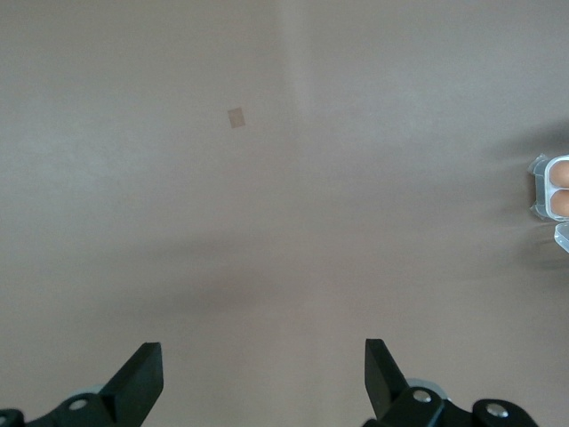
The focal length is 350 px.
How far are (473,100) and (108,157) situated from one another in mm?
608

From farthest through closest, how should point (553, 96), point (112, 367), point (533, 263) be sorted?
point (112, 367) → point (533, 263) → point (553, 96)

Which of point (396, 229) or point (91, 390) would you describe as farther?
point (91, 390)

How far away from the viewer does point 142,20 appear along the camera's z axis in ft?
1.796

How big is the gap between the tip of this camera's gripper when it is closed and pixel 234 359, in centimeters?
50.5

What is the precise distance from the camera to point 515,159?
1.826ft

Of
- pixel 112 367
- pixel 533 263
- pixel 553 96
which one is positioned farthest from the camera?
pixel 112 367

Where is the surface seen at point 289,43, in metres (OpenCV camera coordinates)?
(0.003, -0.276, 0.544)

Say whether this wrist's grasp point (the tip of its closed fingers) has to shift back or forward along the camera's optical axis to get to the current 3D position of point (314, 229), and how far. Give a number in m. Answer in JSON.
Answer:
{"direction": "forward", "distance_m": 0.420}

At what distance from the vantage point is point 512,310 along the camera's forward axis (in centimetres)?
59.0

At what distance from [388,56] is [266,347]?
0.531 metres

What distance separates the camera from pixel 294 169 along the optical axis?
572 millimetres

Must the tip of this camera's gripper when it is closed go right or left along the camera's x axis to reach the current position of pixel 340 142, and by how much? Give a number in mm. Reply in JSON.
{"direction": "right", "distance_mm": 98}

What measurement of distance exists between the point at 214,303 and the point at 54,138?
392mm

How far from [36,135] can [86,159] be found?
3.71 inches

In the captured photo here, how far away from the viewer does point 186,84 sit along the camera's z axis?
0.559 meters

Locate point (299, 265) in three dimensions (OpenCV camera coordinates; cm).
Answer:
(2.0, 8.3, 59.4)

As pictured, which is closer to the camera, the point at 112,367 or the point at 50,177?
the point at 50,177

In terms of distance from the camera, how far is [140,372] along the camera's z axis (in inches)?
4.99

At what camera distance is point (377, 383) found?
0.129 meters

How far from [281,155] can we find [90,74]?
1.121 feet

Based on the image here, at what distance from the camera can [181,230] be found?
1.947 feet

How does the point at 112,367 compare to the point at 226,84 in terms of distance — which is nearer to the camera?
the point at 226,84

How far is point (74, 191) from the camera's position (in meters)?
0.591

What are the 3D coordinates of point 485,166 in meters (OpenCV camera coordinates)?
(0.325, -0.083, 0.560)

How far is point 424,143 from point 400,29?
181 millimetres

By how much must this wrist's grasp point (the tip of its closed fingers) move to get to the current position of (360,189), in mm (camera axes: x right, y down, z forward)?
(132, -109, 408)
